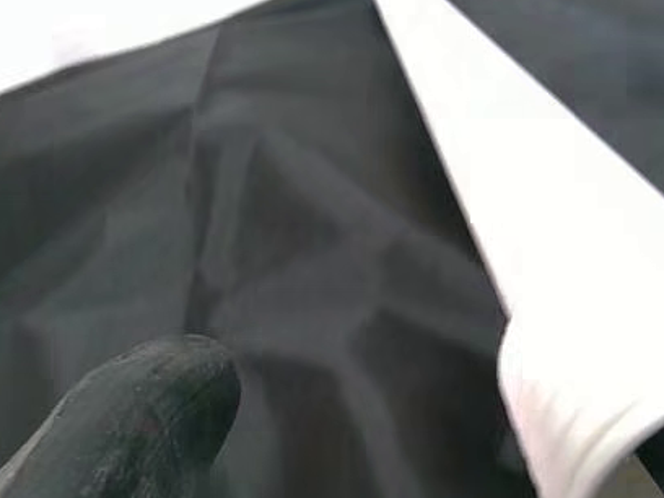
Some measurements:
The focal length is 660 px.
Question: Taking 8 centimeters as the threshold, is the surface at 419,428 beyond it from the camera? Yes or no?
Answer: yes

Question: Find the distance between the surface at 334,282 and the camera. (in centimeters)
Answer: Maybe 17.8 centimeters.

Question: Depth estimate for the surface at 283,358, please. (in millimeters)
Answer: Close to 159 millimeters.

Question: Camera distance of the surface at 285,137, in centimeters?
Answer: I'd estimate 25.7 centimeters.

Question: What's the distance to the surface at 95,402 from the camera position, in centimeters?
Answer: 7.2 centimeters, roughly.

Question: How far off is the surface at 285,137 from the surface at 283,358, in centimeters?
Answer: I get 12.1 centimeters.

